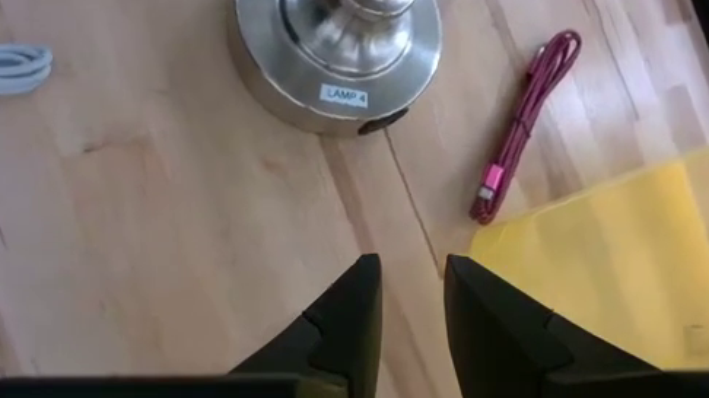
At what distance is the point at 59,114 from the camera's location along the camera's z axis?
243 millimetres

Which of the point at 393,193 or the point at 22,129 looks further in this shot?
the point at 393,193

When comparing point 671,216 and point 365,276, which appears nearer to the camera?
point 365,276

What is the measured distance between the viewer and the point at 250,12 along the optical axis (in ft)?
0.82

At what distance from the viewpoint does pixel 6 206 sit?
0.23 meters

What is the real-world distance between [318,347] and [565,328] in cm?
3.7

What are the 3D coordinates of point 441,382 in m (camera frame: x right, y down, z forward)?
(0.054, 0.115, 0.294)

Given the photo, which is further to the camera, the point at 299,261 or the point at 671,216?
the point at 671,216

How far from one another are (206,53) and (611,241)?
1.052ft

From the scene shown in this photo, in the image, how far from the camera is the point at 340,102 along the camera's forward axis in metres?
0.26

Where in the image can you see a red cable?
(524, 130)

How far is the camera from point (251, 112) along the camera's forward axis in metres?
0.28

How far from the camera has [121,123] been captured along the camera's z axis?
0.25 meters

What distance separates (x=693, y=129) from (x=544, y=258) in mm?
216

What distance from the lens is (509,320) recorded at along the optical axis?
74mm

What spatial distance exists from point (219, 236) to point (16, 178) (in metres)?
0.10

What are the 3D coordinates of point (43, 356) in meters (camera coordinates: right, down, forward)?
(-0.144, 0.073, 0.225)

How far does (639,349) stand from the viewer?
357 millimetres
